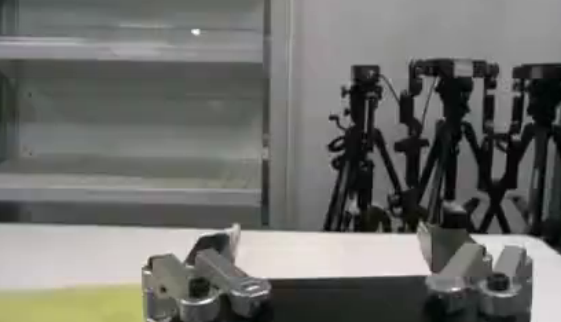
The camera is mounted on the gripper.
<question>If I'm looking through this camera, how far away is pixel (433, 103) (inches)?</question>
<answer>around 56.8 in</answer>
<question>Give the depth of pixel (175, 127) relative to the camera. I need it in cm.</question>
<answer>around 155.6 cm</answer>
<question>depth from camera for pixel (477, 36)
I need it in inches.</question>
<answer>around 63.6 in</answer>
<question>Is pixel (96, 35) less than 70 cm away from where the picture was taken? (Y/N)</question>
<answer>N</answer>
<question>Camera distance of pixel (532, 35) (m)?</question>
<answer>around 1.600 m</answer>
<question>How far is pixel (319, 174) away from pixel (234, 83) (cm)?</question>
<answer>around 46.7 cm</answer>
